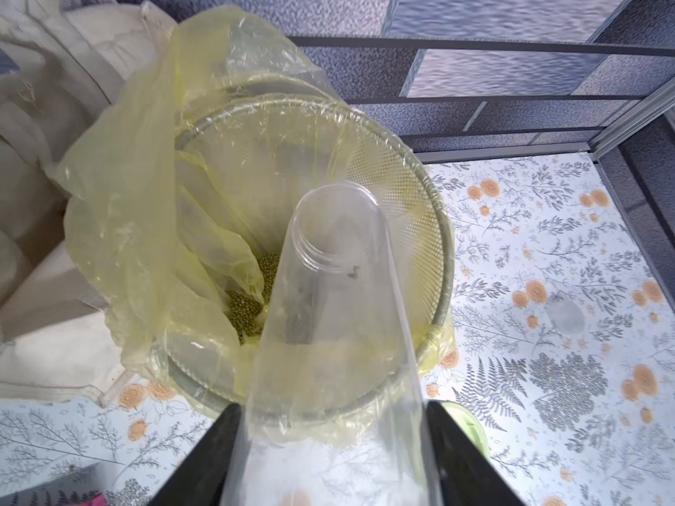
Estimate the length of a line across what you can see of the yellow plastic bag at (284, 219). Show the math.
True size ~ 23.2 cm
Edges: (146, 375), (372, 122)
Size in pixels = sqrt((372 - 146)**2 + (375 - 122)**2) = 339 px
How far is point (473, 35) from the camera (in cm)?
42.9
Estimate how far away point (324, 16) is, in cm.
36.0
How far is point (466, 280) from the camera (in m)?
0.531
